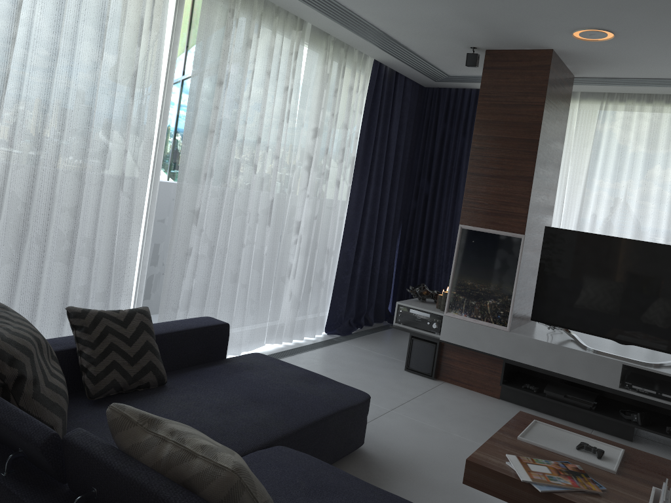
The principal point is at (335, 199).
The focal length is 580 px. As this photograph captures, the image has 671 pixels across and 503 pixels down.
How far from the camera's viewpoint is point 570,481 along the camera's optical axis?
2.23m

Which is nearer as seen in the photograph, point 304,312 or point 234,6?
point 234,6

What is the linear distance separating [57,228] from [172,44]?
1.31 meters

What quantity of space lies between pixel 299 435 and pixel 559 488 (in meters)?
1.04

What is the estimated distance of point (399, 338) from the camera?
558 cm

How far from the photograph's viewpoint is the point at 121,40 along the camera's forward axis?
3.18 m

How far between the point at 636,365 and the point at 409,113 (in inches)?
130

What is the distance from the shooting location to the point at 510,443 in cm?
254

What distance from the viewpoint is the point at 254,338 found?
14.5 ft

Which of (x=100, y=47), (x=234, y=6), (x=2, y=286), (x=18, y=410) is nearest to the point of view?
(x=18, y=410)

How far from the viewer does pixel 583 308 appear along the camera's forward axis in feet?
13.3

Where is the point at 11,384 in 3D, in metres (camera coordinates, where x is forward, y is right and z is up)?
(1.80, -1.01, -0.58)

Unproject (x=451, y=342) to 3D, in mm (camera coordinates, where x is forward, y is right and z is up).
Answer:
(4348, 874, -1070)

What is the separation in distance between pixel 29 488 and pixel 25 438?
0.44ft

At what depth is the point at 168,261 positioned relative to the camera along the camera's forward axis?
362cm

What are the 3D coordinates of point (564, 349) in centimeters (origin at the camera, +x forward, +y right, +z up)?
(392, 155, -101)

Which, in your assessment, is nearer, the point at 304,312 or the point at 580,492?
the point at 580,492

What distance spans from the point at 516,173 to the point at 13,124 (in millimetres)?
3215

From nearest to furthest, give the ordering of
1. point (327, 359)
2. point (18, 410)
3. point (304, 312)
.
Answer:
point (18, 410) → point (327, 359) → point (304, 312)

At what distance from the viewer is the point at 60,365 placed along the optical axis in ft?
7.96

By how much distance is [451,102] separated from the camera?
600 cm

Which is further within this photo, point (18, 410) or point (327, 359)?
point (327, 359)

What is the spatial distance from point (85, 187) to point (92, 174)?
0.08 metres
